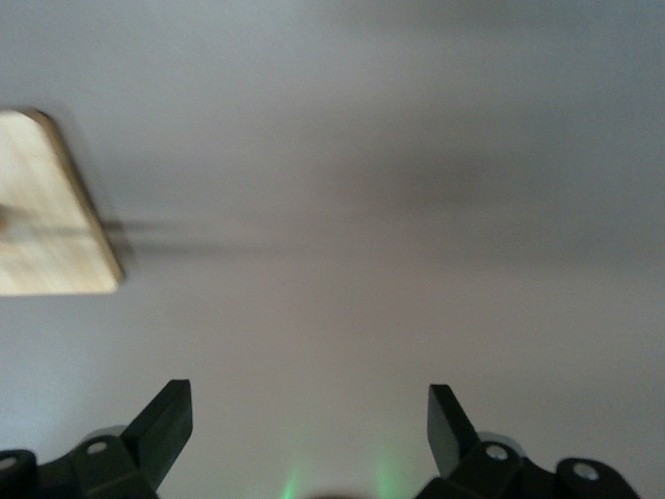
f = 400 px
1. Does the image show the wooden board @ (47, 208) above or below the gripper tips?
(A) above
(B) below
(A) above
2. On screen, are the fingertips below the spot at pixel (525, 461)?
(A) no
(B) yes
(A) no
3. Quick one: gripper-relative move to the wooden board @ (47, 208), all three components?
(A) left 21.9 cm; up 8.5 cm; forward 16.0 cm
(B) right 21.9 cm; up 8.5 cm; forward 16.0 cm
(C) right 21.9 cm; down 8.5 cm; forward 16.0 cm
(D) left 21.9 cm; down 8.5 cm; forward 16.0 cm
(A) left 21.9 cm; up 8.5 cm; forward 16.0 cm
